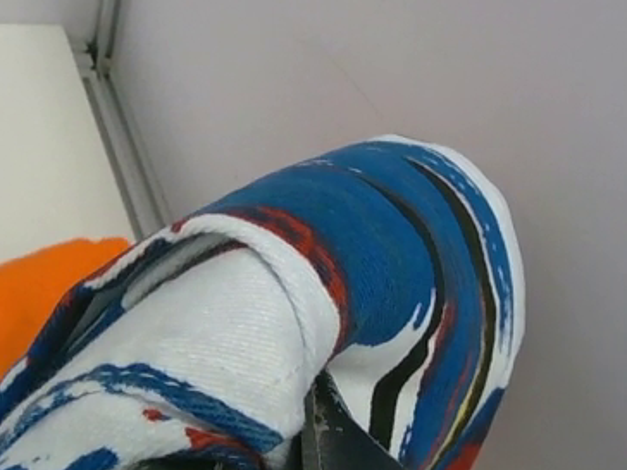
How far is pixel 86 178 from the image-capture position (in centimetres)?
70.5

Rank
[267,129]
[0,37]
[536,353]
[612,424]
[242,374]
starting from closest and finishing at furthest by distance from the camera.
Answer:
[242,374], [612,424], [536,353], [267,129], [0,37]

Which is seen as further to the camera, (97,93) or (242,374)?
(97,93)

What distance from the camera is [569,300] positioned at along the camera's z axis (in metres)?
0.321

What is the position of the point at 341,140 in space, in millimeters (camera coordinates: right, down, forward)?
(19, -64, 467)

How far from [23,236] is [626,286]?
1.751 feet

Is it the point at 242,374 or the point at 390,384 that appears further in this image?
the point at 390,384

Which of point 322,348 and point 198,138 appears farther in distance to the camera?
point 198,138

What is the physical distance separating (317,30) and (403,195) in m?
0.330

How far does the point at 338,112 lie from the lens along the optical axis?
0.468m

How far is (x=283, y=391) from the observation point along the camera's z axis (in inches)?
4.11

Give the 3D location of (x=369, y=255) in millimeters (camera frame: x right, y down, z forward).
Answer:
(12, 5, 144)

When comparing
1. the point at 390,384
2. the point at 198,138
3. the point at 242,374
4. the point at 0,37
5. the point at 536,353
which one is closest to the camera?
the point at 242,374

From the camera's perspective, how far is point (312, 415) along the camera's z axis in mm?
104

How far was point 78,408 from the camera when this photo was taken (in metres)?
0.098

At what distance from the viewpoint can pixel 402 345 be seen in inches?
6.19

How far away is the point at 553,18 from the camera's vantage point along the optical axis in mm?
315

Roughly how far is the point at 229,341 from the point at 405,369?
0.069 m

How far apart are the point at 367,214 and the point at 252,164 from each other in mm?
436

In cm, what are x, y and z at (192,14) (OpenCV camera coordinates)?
(-11.6, -20.9, 65.2)

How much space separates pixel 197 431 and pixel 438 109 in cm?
31.7

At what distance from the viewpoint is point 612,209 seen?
0.980ft

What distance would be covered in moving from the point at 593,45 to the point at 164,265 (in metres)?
0.243
